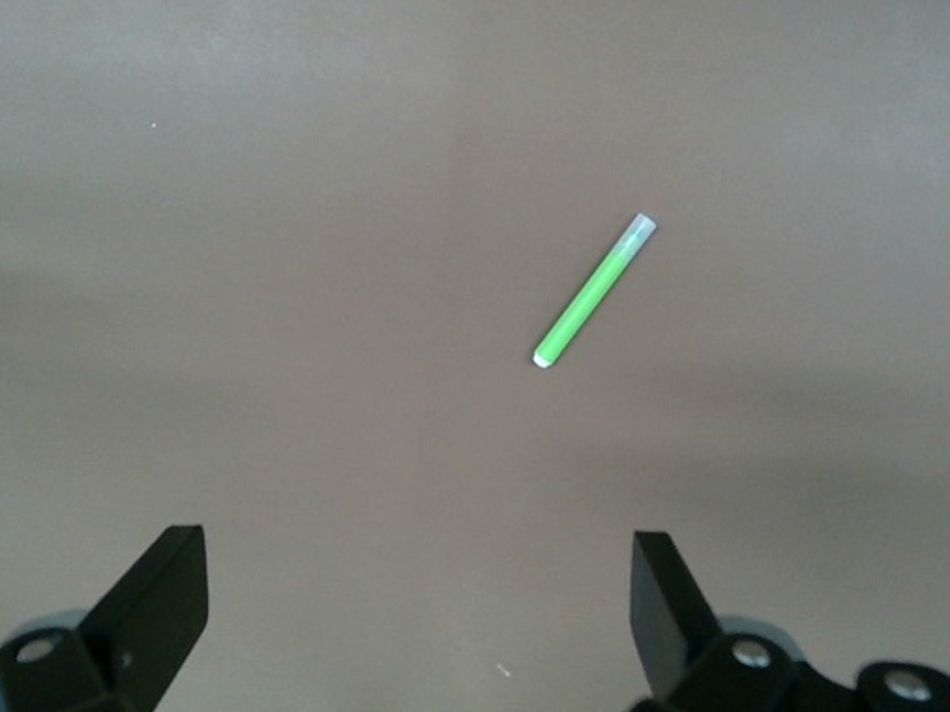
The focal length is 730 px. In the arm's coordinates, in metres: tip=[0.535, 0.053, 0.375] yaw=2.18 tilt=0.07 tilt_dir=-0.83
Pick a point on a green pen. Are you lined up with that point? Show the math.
Green pen: pixel (596, 295)
Spot straight below the gripper: (491, 300)
Offset right in the image ≈ 0.076 m
Offset up in the image ≈ 0.006 m
Image right, in the arm's axes = (cos(yaw), sin(yaw)) = (cos(2.18), sin(2.18)) = (-0.572, 0.820)
Image up, in the arm's axes = (-sin(yaw), cos(yaw)) = (-0.820, -0.572)
Move = offset right * image right + offset up * image up = 0.076 * (-0.572, 0.820) + 0.006 * (-0.820, -0.572) = (-0.048, 0.059) m
Goal = tip + move = (0.535, 0.053) + (-0.048, 0.059) = (0.487, 0.112) m
Length of the move = sqrt((-0.048)^2 + 0.059^2) = 0.076 m
Lined up (within 0.02 m)? 0.076 >= 0.02, so no
